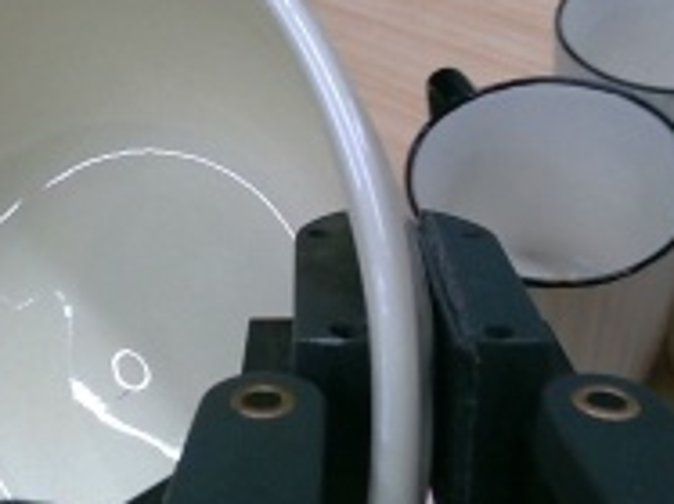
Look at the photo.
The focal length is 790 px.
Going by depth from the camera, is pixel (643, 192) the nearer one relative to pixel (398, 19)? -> Yes
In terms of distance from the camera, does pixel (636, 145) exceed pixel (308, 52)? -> Yes
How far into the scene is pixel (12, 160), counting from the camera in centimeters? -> About 17.6 centimetres
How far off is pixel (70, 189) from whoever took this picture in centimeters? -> About 17.6 centimetres
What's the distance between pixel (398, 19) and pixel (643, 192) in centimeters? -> About 24.9 centimetres
